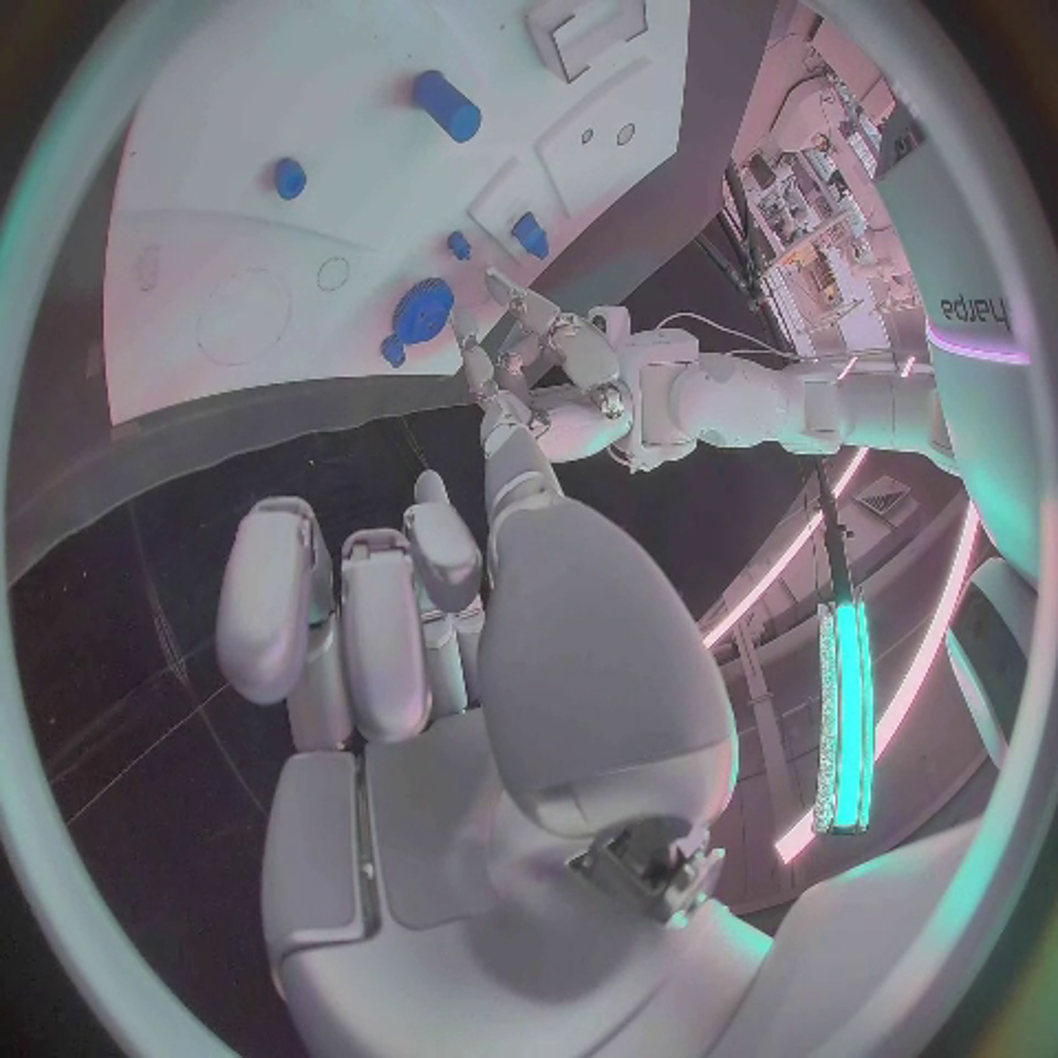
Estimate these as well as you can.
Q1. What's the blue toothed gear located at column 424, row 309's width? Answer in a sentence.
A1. Measured across, the blue toothed gear located at column 424, row 309 comes to 2.3in.

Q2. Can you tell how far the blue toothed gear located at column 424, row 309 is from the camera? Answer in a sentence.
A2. The estimated depth of the blue toothed gear located at column 424, row 309 from the camera is 8.9in.

